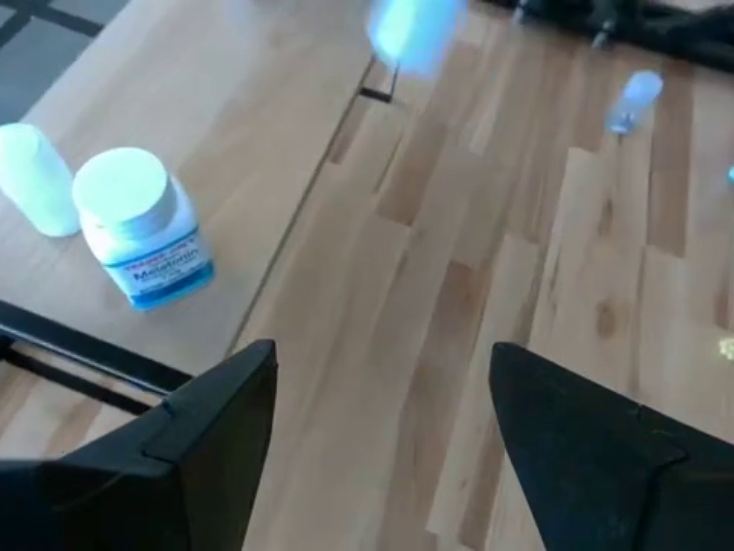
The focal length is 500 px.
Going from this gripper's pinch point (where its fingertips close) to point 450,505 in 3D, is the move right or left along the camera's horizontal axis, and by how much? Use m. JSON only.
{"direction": "right", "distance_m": 0.057}

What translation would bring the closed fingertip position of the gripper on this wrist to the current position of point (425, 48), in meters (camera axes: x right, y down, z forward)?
(0.017, -0.110, 0.088)

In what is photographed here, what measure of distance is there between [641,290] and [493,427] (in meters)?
0.208

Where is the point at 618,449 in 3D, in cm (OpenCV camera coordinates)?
(3.4, 2.4, 6.8)

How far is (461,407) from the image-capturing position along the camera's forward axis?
0.413 metres

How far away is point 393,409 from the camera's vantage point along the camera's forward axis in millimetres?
407

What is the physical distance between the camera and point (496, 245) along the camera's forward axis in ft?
1.604

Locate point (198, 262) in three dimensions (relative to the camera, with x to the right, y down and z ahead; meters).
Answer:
(-0.088, -0.007, 0.254)

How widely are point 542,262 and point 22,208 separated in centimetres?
42.3

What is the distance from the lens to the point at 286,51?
0.371 metres

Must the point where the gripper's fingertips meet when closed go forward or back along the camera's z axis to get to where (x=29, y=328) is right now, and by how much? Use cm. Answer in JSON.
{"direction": "forward", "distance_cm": 11.7}

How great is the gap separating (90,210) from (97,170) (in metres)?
0.019

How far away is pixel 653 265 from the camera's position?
496mm

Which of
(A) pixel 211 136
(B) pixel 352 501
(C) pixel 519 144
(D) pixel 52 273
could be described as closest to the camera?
(D) pixel 52 273

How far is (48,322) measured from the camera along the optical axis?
0.228 meters

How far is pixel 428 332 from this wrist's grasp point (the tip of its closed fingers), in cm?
33.5

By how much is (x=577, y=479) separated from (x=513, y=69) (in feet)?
2.032

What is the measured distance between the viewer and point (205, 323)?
269 millimetres

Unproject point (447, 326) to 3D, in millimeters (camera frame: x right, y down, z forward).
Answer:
(71, 46, 444)

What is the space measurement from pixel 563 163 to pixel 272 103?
0.345 meters

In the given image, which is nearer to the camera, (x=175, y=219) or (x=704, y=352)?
(x=175, y=219)

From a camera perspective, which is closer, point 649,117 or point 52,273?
point 52,273

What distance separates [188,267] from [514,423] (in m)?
0.199

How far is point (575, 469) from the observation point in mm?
78

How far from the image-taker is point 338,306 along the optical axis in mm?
443

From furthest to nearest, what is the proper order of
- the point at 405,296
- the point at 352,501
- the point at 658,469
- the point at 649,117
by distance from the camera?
the point at 649,117
the point at 405,296
the point at 352,501
the point at 658,469

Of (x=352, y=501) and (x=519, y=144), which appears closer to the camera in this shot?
(x=352, y=501)
